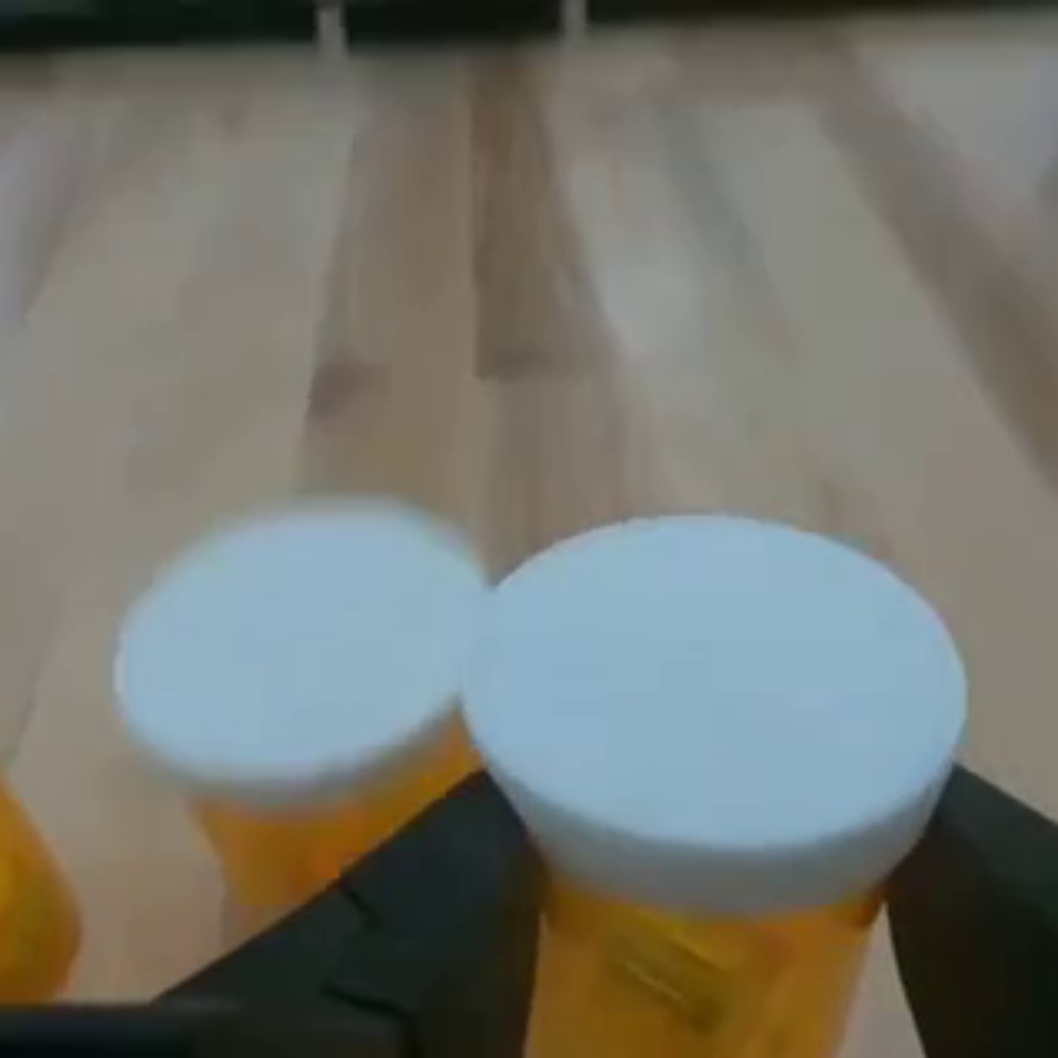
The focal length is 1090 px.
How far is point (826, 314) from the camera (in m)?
0.31
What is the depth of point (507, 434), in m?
0.27
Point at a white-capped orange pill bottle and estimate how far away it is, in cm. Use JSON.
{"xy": [713, 680], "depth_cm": 9.4}
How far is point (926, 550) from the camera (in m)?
0.24
